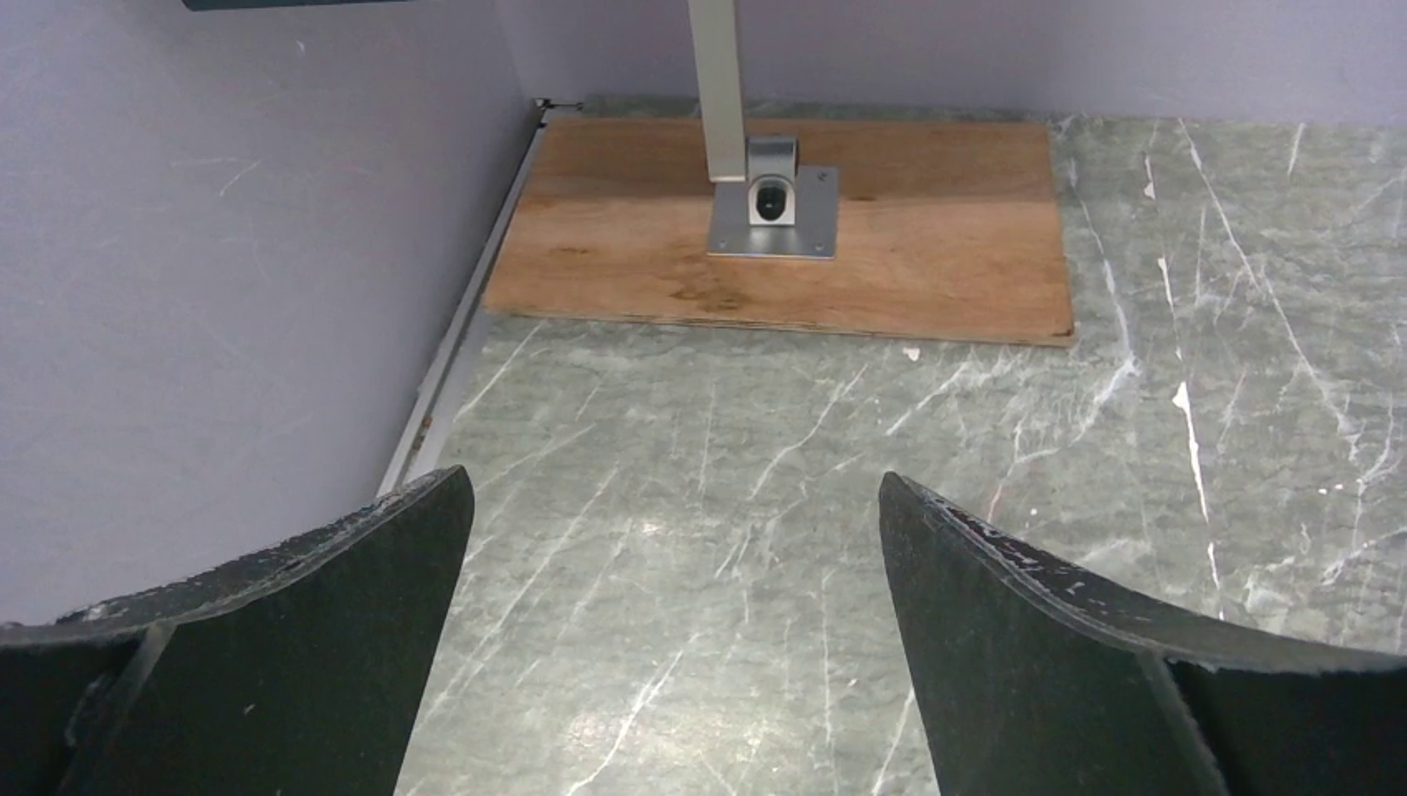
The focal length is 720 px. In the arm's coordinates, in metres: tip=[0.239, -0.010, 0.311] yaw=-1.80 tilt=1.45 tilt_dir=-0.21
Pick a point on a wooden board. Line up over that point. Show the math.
Wooden board: at (944, 272)
Going straight down, the gripper lands at: (729, 715)
Error right in the picture ≈ 0.163 m
Error up in the picture ≈ 0.304 m
Picture right, in the arm's axes = (cos(yaw), sin(yaw)) = (cos(-1.80), sin(-1.80)) = (-0.227, -0.974)
Picture up, in the arm's axes = (-sin(yaw), cos(yaw)) = (0.974, -0.227)
Move = error right × picture right + error up × picture up = 0.163 × (-0.227, -0.974) + 0.304 × (0.974, -0.227) = (0.259, -0.228) m
Goal = tip + move = (0.239, -0.010) + (0.259, -0.228) = (0.498, -0.238) m
Length of the move = √(0.259² + (-0.228)²) = 0.345 m
Lined up before moving (within 0.02 m)? 0.345 ≥ 0.02, so no
